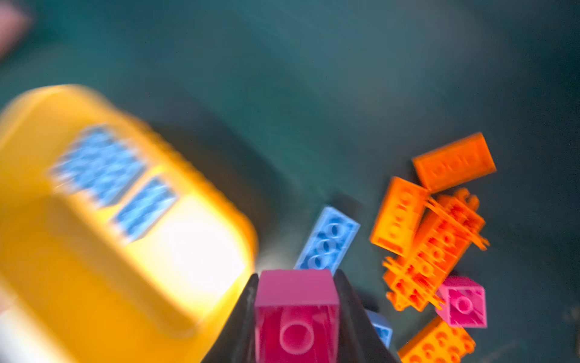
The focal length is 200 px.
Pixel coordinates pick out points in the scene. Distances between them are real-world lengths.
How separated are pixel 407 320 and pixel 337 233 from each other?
0.113m

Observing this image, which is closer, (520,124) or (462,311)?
(462,311)

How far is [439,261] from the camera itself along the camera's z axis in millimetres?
189

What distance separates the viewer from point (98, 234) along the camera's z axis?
0.234 meters

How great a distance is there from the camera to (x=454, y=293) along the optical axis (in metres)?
0.187

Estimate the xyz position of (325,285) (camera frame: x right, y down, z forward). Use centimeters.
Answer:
(1.4, 4.3, 8.0)

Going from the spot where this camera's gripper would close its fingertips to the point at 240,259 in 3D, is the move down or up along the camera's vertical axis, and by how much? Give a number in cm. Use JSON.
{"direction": "down", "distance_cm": 4.2}

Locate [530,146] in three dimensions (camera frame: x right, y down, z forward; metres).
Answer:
(0.243, -0.020, 0.206)

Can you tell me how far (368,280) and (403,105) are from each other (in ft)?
0.575

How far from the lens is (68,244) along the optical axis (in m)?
0.211

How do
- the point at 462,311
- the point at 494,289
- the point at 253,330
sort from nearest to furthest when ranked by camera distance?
the point at 253,330
the point at 462,311
the point at 494,289

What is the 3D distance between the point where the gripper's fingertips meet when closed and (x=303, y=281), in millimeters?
16

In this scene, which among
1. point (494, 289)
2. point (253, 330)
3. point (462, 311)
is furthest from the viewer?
point (494, 289)

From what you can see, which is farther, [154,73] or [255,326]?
[154,73]

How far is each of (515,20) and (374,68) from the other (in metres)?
0.153

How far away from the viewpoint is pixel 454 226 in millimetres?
189

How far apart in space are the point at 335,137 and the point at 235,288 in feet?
0.601

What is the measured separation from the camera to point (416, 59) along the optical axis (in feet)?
0.714

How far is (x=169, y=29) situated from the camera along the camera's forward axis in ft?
0.790

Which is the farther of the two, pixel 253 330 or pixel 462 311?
pixel 462 311

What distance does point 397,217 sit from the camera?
199 millimetres

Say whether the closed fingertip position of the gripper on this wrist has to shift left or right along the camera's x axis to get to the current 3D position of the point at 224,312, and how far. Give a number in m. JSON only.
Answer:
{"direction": "left", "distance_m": 0.066}

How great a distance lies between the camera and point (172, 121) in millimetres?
235

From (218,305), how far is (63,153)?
22.4 cm

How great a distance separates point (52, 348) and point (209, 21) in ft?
1.015

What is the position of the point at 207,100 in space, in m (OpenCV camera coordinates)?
(-0.095, -0.073, 0.232)

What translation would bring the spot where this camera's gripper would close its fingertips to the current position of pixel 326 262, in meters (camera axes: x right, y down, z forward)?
(0.035, 0.035, 0.103)
